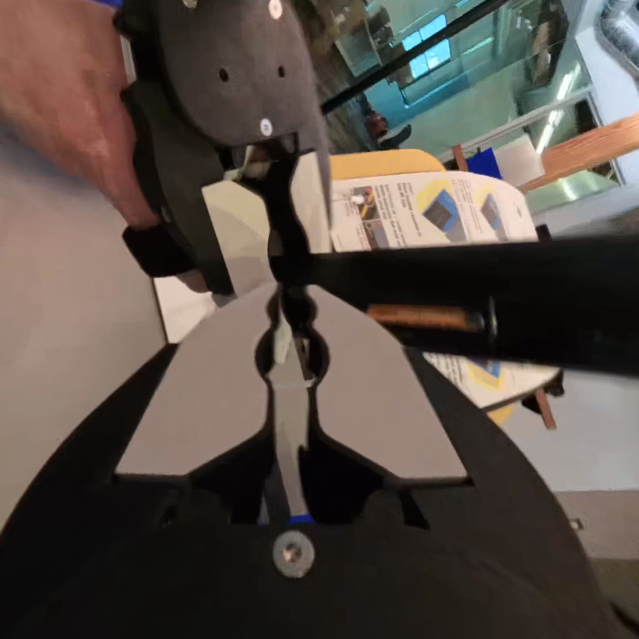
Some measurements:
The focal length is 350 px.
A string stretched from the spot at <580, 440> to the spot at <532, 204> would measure 2551 millimetres.
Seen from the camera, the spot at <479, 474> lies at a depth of 67 millimetres.
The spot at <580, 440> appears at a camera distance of 3968 millimetres.
